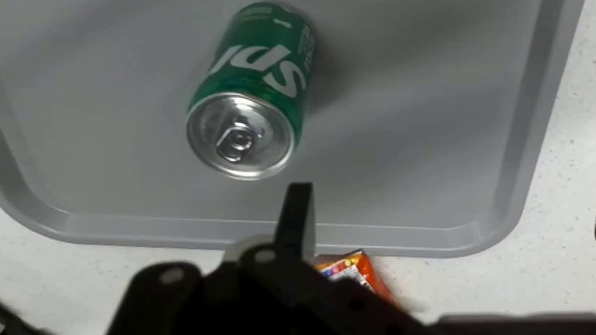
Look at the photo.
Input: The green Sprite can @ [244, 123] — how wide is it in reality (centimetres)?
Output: 5.2
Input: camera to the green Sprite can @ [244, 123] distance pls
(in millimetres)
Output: 256
